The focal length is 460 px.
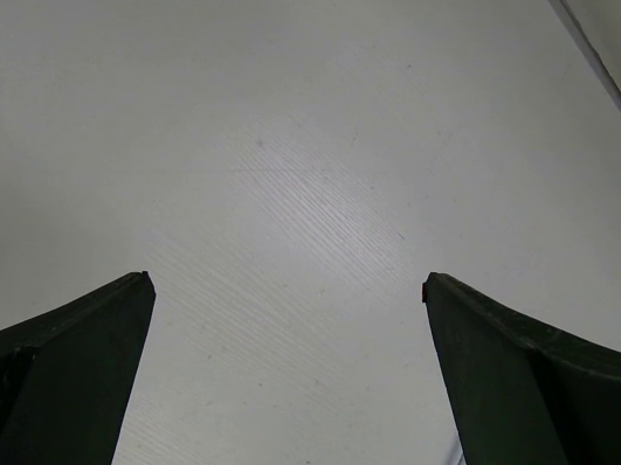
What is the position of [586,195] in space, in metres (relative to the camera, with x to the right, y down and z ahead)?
(0.297, -0.040, 0.490)

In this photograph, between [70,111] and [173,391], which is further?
[173,391]

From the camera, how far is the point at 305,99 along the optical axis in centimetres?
36.4

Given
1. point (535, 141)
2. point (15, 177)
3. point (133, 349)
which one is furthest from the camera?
point (535, 141)

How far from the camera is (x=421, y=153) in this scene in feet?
1.342

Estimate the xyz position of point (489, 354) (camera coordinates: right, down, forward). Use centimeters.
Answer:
(3.9, 2.7, 10.0)

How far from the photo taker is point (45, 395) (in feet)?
0.291

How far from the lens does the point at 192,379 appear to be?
356mm

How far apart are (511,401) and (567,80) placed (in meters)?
0.473

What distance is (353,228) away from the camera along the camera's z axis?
1.288 ft

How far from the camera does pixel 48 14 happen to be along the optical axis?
0.962 feet

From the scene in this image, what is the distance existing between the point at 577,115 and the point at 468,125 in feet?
0.461

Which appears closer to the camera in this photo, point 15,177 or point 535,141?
point 15,177

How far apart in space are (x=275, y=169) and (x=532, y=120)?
10.65 inches

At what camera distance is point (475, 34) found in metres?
0.416

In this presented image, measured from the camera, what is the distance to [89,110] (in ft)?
1.011

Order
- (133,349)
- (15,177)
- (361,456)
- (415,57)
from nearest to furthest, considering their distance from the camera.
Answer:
1. (133,349)
2. (15,177)
3. (415,57)
4. (361,456)

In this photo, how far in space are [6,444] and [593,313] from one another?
57.8 cm

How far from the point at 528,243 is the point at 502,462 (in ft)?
1.367

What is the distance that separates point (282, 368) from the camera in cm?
38.3

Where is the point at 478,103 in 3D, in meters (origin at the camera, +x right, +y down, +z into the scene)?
(0.157, -0.120, 0.426)

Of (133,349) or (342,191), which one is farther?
(342,191)

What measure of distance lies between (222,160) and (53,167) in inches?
4.53
